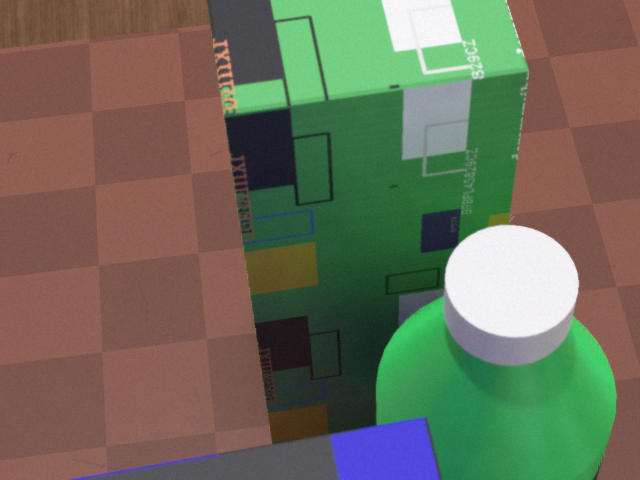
The range from the camera to the spot at pixel (474, 428) is thirty-three centimetres.
The bottle at (503, 365) sits thirty-two centimetres from the camera.
From the lens, the box at (359, 177) is about thirty-five centimetres away.
